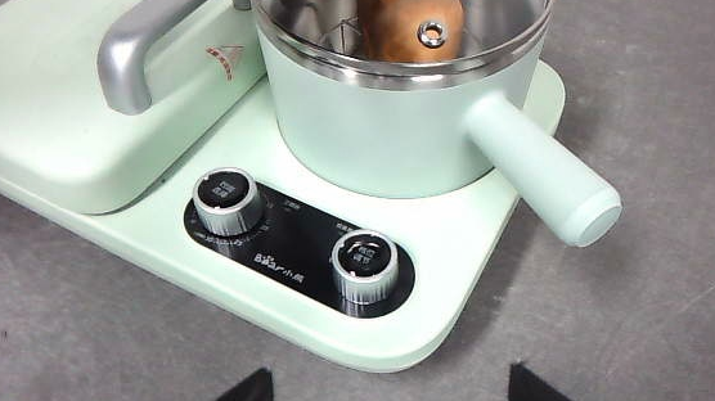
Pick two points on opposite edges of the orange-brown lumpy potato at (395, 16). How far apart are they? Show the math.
True size ≈ 5.9 cm
Edge pixels: (359, 18), (463, 13)
Size in pixels = √((463 - 359)² + (18 - 13)²) = 104 px
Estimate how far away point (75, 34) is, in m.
0.356
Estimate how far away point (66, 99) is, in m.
0.322
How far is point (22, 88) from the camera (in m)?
0.327
